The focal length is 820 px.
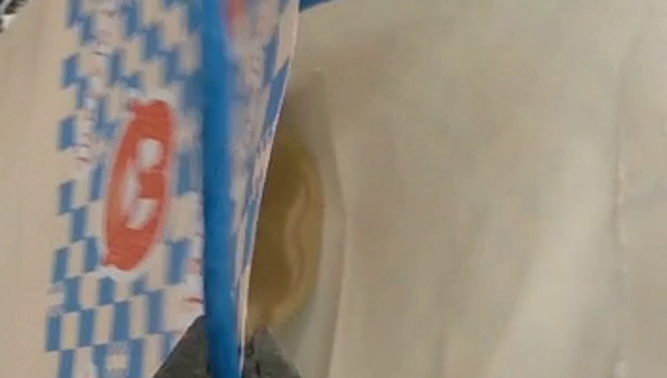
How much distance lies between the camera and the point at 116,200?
199 millimetres

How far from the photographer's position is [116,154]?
0.670 feet

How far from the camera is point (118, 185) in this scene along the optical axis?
0.20m

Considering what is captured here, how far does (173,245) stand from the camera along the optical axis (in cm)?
17.1

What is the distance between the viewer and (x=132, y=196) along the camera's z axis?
0.631ft

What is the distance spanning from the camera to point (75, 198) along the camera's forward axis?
224mm

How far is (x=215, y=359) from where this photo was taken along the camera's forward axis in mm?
114

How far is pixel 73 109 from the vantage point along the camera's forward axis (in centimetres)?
23.8
